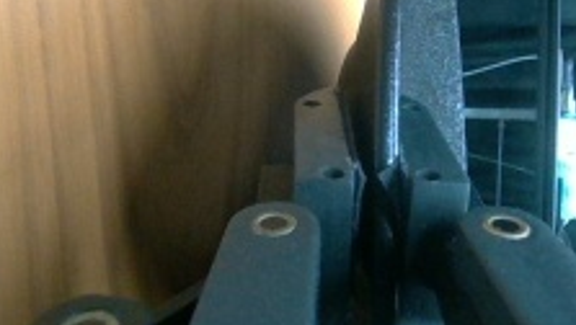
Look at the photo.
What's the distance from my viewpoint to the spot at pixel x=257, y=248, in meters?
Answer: 0.071 meters
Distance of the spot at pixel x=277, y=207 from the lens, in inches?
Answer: 3.1 inches
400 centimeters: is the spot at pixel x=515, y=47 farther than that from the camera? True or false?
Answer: false
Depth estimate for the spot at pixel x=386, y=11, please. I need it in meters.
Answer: 0.101 meters
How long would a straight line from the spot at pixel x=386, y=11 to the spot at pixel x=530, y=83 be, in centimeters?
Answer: 171.6 centimeters
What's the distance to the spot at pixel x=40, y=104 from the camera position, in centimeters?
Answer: 11.8 centimeters
